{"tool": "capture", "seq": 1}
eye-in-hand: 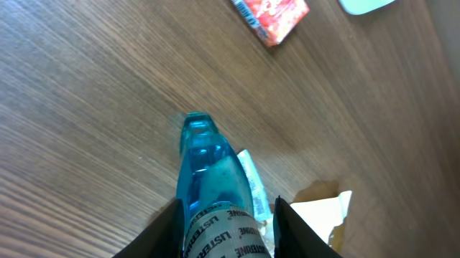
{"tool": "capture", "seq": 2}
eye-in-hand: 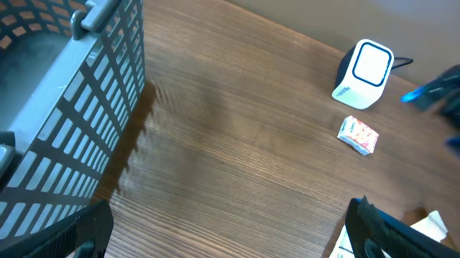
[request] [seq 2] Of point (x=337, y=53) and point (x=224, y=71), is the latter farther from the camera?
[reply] No
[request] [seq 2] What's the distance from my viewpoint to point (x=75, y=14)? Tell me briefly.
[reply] In camera coordinates, point (x=75, y=14) has a depth of 15.8 cm.
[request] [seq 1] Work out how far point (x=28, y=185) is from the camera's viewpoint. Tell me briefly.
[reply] Measured from the camera, point (x=28, y=185) is 18.5 cm away.
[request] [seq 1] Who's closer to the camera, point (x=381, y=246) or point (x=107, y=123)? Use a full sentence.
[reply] Comparing how far point (x=381, y=246) and point (x=107, y=123) are from the camera, the nearer is point (x=107, y=123).
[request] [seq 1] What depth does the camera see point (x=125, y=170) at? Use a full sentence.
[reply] From where the picture was taken, point (x=125, y=170) is about 21.5 cm away.
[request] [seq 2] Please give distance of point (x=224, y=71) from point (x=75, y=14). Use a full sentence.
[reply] The direct distance between point (x=224, y=71) and point (x=75, y=14) works out to 36.1 cm.
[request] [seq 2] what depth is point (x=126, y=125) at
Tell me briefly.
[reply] Along the camera's viewing axis, point (x=126, y=125) is 42.4 cm out.
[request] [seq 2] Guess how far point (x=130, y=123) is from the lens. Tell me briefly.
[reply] The z-distance from the camera to point (x=130, y=123) is 42.7 cm.
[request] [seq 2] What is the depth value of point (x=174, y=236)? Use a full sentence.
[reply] As far as I can tell, point (x=174, y=236) is 37.6 cm from the camera.
